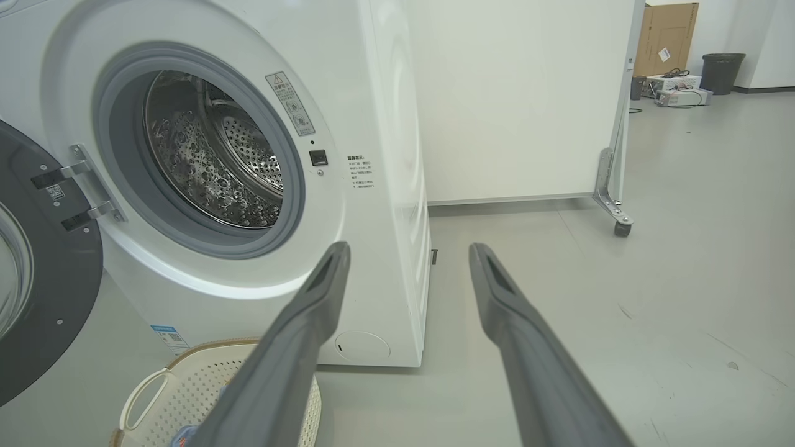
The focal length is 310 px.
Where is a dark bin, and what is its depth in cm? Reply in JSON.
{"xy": [721, 71], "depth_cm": 199.6}
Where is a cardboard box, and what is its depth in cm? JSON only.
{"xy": [670, 28], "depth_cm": 213.3}
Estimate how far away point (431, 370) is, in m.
0.614
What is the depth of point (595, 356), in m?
0.591
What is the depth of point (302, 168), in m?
0.420
